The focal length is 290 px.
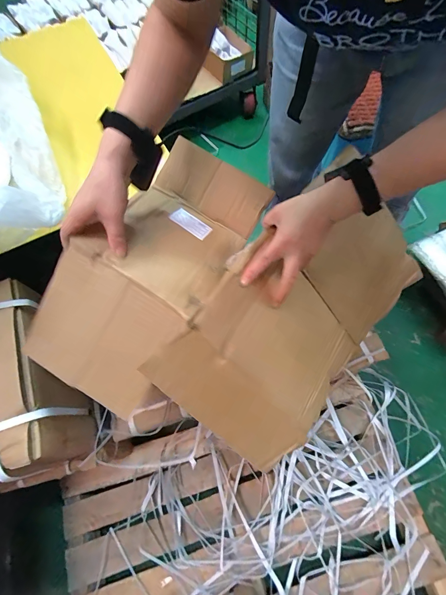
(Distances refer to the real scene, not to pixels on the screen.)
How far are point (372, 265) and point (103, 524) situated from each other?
0.858 meters

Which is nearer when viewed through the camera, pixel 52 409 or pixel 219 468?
pixel 52 409

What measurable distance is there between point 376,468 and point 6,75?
44.34 inches

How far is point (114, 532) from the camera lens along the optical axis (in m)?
0.712

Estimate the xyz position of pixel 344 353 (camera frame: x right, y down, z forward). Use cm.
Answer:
(22.7, 10.3, 54.7)

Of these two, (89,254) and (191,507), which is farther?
(191,507)

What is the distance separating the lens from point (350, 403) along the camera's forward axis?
0.826 metres

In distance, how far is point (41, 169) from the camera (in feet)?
1.581

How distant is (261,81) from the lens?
126.4 cm

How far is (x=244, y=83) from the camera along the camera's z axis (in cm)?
126.4

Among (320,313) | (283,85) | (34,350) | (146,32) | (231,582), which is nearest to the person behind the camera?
(146,32)

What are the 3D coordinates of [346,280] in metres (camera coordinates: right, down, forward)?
(0.224, -0.031, 0.529)

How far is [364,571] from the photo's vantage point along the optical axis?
2.250 feet

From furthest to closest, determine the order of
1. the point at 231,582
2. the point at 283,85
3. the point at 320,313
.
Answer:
the point at 231,582, the point at 283,85, the point at 320,313

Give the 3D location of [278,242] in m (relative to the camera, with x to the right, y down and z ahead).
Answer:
(0.080, -0.080, 0.418)

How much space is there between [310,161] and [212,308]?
1.568ft

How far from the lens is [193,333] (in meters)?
0.381

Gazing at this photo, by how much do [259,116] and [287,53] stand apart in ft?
3.140

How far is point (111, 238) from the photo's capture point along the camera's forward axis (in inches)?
14.91

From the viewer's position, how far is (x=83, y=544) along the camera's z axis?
71.8 cm

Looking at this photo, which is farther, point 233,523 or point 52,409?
point 233,523

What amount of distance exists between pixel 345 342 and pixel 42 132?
0.662m

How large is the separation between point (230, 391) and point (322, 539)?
1.829 ft
